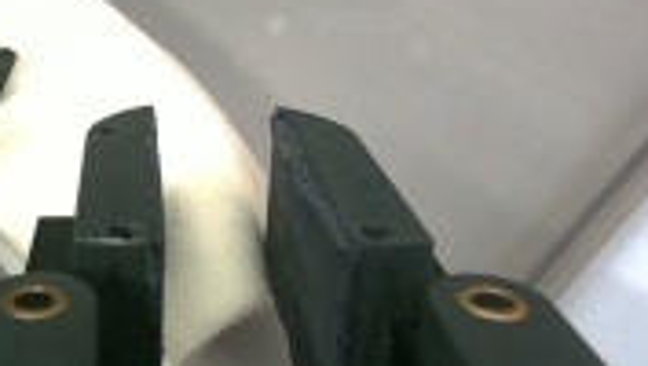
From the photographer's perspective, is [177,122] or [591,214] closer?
[177,122]

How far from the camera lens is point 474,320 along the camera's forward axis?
0.071 metres

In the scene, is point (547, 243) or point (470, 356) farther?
point (547, 243)

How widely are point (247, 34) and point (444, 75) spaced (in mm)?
40

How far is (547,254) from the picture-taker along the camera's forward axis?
13.6 centimetres

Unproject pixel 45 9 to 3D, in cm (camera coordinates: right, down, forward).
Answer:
(-3.7, -2.4, 10.2)

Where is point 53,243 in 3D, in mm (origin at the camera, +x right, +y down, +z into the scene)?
(-28, 6, 78)

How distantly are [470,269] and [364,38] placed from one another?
0.170 feet

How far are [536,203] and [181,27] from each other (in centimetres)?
7.8

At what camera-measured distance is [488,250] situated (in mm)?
137

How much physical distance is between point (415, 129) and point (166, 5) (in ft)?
0.201

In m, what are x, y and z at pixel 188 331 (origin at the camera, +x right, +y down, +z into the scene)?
(-0.016, 0.018, 0.095)

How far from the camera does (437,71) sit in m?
0.157

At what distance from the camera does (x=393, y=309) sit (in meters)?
0.077

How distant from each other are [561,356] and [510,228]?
0.239ft

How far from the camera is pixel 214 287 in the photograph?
96 millimetres

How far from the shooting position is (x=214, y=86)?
158 millimetres

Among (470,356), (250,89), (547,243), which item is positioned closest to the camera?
(470,356)

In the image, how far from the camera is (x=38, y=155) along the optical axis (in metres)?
0.095

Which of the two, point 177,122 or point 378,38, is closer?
point 177,122

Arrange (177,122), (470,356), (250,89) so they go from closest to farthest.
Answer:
(470,356) → (177,122) → (250,89)

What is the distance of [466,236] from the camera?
0.139m
